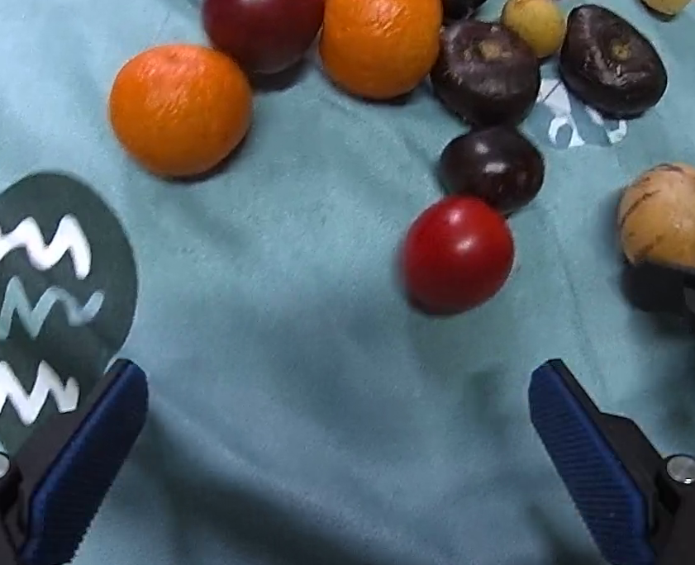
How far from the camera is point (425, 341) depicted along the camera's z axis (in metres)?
0.148

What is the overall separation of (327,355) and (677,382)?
0.123 m

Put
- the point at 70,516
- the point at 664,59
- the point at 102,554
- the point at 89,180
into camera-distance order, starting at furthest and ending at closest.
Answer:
the point at 664,59, the point at 89,180, the point at 102,554, the point at 70,516

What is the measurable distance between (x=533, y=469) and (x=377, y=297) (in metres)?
0.072

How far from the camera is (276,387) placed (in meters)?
0.142

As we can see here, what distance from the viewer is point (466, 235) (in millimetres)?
133

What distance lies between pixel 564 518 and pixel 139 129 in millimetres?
172

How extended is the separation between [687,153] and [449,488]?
165 millimetres

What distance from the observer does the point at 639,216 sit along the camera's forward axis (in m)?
0.138

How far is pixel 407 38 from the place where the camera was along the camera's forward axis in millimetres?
140

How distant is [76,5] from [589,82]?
213mm

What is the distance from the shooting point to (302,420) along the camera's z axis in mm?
140

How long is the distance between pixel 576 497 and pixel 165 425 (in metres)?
0.107

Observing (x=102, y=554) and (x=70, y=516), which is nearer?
(x=70, y=516)

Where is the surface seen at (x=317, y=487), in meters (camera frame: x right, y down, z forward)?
(-0.008, 0.058, 0.134)

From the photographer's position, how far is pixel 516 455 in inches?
5.56

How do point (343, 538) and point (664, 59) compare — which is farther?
point (664, 59)

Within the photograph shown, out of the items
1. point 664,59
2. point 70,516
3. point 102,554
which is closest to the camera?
point 70,516

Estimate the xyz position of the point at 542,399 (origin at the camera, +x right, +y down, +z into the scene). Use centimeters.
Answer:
(4.5, 2.8, 11.1)

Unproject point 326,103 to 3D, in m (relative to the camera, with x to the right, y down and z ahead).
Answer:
(-0.007, -0.061, 0.166)

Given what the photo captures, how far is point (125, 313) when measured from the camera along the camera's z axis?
14.2cm

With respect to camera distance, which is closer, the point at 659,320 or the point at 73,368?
the point at 73,368

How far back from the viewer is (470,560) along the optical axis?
0.429ft
